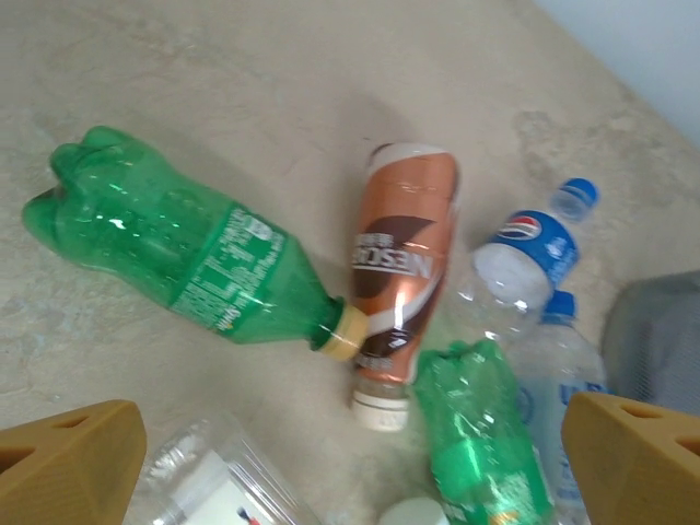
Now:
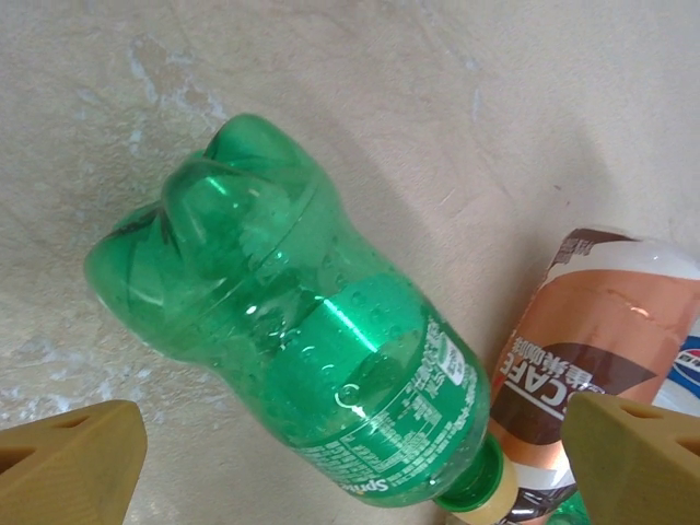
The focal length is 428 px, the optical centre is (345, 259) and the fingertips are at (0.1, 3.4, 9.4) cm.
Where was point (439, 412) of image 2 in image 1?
[250, 254]
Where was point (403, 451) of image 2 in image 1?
[233, 280]
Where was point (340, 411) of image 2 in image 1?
[184, 262]
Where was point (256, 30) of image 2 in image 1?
[110, 93]
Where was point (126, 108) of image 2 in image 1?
[39, 155]
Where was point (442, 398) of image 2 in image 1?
[251, 246]
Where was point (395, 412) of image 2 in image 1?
[217, 255]
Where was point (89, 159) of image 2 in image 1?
[22, 187]
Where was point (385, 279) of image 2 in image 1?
[198, 191]
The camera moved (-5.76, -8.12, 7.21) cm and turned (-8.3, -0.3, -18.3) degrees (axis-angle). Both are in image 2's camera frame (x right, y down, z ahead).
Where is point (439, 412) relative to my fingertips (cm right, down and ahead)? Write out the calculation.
Match in image 1: (250, 254)
Lens distortion: small
With the camera's turn undone = (250, 254) rotated by (8.3, 0.3, 18.3) degrees = (267, 163)
Shift in y = 163 - 412 = -249 px
Pixels from centre = 163 - 259 = -96 px
Depth = (focal length · move down - pixels from centre · move ahead) / shift = (428 · (-8.12) - (-96) · 7.21) / (-249) = (-3475.36 - (-692.16)) / (-249) = -2783.2 / (-249) = 11.2 cm
Right of the camera = (x - centre x) · depth / focal length = (439 - 345) · 11.2 / 428 = 2.5 cm
Down from the camera = (y - centre y) · depth / focal length = (412 - 259) · 11.2 / 428 = 4.0 cm
Offset = (right, down, depth) - fingertips = (2.5, 4.0, 11.2) - (0.1, 3.4, 9.4) = (2.4, 0.6, 1.8) cm
Between the fingers? maybe
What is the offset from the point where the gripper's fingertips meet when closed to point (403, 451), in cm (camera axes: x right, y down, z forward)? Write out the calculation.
Match in image 1: (233, 280)
Lens distortion: small
With the camera's turn undone = (233, 280) rotated by (8.3, 0.3, 18.3) degrees = (243, 183)
Shift in y = 183 - 451 = -268 px
Pixels from centre = 183 - 259 = -76 px
Depth = (focal length · move down - pixels from centre · move ahead) / shift = (428 · (-8.12) - (-76) · 7.21) / (-268) = (-3475.36 - (-547.96)) / (-268) = -2927.4 / (-268) = 10.9 cm
Right of the camera = (x - centre x) · depth / focal length = (403 - 345) · 10.9 / 428 = 1.5 cm
Down from the camera = (y - centre y) · depth / focal length = (451 - 259) · 10.9 / 428 = 4.9 cm
Offset = (right, down, depth) - fingertips = (1.5, 4.9, 10.9) - (0.1, 3.4, 9.4) = (1.4, 1.5, 1.5) cm
Between the fingers? no
